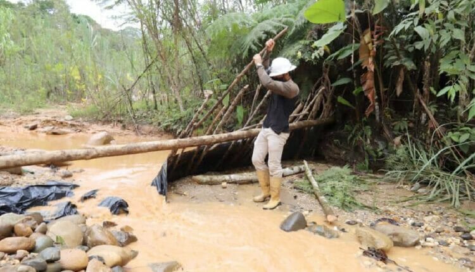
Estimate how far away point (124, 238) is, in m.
2.479
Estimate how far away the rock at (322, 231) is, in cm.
277.5
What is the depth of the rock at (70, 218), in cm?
266.6
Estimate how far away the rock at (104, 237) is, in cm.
233.0
